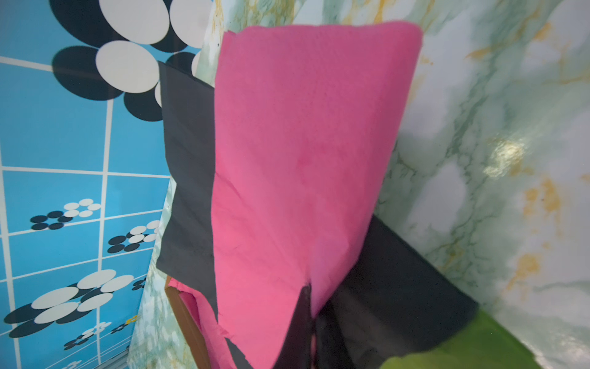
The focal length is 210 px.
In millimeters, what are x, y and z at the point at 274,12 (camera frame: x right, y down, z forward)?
(-31, -131, 173)

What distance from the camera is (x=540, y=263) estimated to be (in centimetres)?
9.7

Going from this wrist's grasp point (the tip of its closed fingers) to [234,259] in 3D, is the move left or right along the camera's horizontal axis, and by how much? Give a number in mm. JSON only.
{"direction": "left", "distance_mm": 50}

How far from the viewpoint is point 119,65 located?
228 mm

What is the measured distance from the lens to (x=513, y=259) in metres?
0.103

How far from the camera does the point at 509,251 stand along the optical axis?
4.06 inches

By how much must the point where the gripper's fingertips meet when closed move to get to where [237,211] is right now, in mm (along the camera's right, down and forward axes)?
(-44, -32, 33)

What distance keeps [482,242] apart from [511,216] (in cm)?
1.8

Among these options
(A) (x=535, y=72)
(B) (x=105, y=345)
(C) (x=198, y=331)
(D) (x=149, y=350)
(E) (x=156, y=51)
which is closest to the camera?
(A) (x=535, y=72)

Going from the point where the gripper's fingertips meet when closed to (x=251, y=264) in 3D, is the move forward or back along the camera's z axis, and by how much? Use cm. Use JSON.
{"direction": "forward", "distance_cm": 3.6}

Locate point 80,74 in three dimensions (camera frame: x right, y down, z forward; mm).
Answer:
(-241, -102, 214)

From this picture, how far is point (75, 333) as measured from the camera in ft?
1.594

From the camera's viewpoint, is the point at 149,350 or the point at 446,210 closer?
the point at 446,210

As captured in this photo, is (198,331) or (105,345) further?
(105,345)

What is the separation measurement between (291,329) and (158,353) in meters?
0.611

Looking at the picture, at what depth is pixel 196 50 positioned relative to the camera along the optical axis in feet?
0.867

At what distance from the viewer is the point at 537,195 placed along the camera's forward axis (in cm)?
9.6

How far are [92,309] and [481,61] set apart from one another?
0.767 metres

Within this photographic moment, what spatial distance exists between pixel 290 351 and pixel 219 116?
0.325 ft

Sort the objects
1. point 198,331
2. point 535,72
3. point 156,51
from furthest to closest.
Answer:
point 156,51 > point 198,331 > point 535,72

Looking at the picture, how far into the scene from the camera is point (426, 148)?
0.392 ft

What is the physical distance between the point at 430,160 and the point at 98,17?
0.313 m

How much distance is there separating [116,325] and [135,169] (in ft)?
1.799

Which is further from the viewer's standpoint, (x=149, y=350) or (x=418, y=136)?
(x=149, y=350)

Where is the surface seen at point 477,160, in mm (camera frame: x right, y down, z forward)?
(86, -9, 107)

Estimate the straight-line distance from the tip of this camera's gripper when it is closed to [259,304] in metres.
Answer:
0.062

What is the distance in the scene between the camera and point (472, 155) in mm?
108
